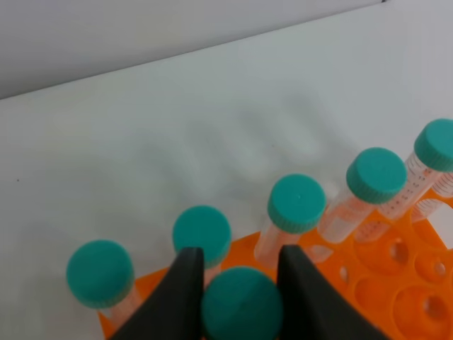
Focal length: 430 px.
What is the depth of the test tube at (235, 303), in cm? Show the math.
True size: about 1.9 cm
Edges: (201, 303), (281, 303)
Apparent size = 281 - 201 = 80 px
Depth = focal length * true size / apparent size = 430 * 1.9 / 80 = 10.2 cm
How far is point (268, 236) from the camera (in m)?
0.208
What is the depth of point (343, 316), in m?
0.085
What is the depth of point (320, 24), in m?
0.413
